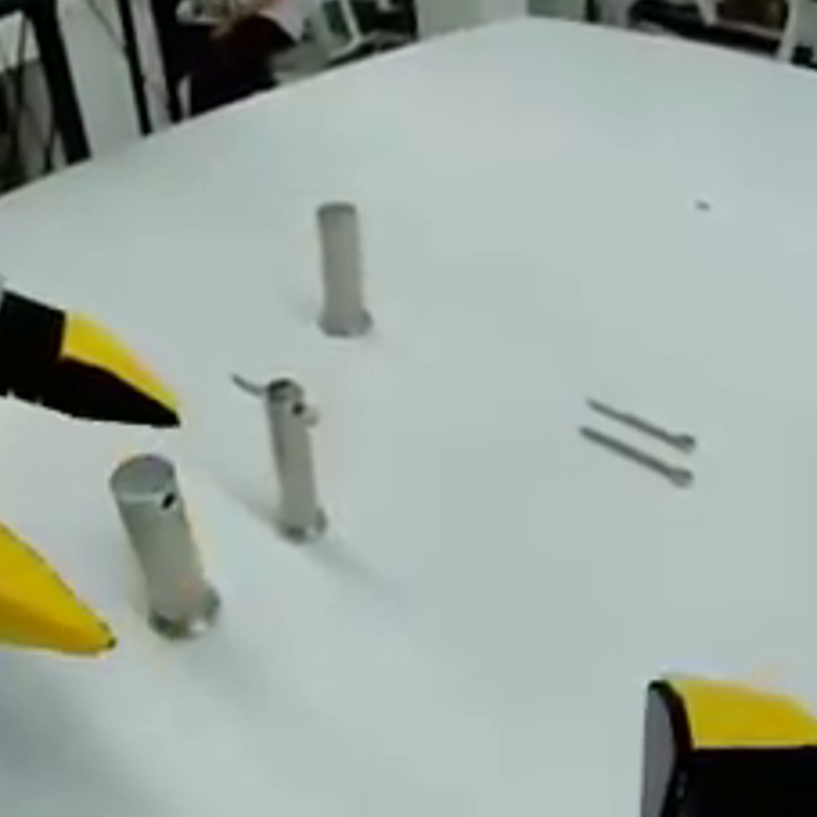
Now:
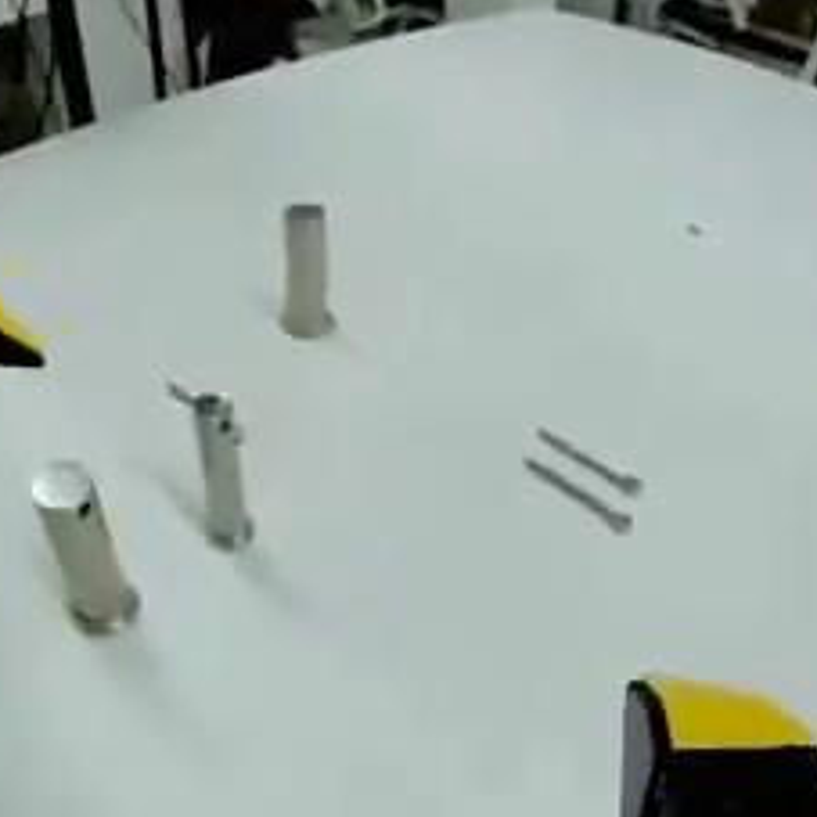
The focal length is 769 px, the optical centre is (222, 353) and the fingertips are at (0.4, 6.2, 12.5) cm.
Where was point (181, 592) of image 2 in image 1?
[259, 584]
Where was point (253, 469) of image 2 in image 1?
[321, 457]
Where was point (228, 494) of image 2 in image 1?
[300, 485]
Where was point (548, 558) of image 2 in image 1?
[614, 520]
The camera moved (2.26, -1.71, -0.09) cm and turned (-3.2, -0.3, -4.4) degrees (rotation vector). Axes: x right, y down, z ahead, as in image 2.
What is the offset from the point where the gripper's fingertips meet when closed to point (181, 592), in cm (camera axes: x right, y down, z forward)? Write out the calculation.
Match in image 1: (259, 584)
Lens distortion: small
With the camera's turn undone = (259, 584) rotated by (3.2, 0.3, 4.4) degrees = (247, 540)
Disparity in x = 247 - 181 = 66 px
Pixels from centre = 247 - 222 = 25 px
Depth = (focal length * move right - pixels from centre * move ahead) / disparity = (769 * 2.26 - 25 * (-0.09)) / 66 = (1737.94 - (-2.25)) / 66 = 1740.19 / 66 = 26.4 cm
Right of the camera ~ -1.5 cm
Down from the camera ~ 8.5 cm
From the fingertips = (right, down, depth) - fingertips = (-1.5, 8.5, 26.4) - (0.4, 6.2, 12.5) = (-1.9, 2.3, 13.9) cm
Between the fingers? no
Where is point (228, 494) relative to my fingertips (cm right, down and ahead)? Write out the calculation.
Match in image 1: (300, 485)
Lens distortion: small
With the camera's turn undone = (300, 485) rotated by (3.2, 0.3, 4.4) degrees = (295, 447)
Disparity in x = 295 - 228 = 67 px
Pixels from centre = 295 - 222 = 73 px
Depth = (focal length * move right - pixels from centre * move ahead) / disparity = (769 * 2.26 - 73 * (-0.09)) / 67 = (1737.94 - (-6.57)) / 67 = 1744.51 / 67 = 26.0 cm
Right of the camera = (x - centre x) * depth / focal length = (228 - 222) * 26.0 / 769 = 0.2 cm
Down from the camera = (y - centre y) * depth / focal length = (494 - 353) * 26.0 / 769 = 4.8 cm
From the fingertips = (right, down, depth) - fingertips = (0.2, 4.8, 26.0) - (0.4, 6.2, 12.5) = (-0.2, -1.4, 13.5) cm
Between the fingers? no
